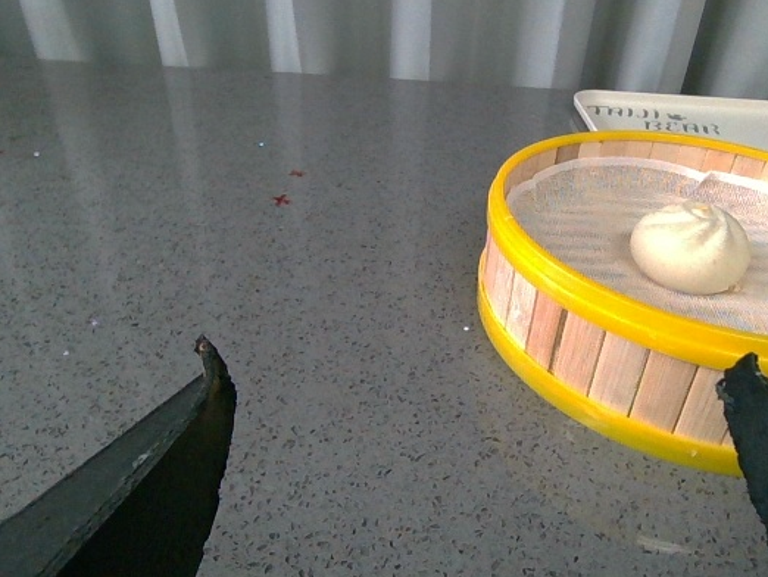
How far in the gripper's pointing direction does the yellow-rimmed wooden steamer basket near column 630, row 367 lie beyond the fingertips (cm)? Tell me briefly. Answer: 10.2 centimeters forward.
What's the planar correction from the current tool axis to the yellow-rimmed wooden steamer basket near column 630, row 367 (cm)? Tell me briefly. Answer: Go 7.4 centimeters right and 8.3 centimeters down.
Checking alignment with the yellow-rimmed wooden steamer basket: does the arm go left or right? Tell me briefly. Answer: Hmm, right.
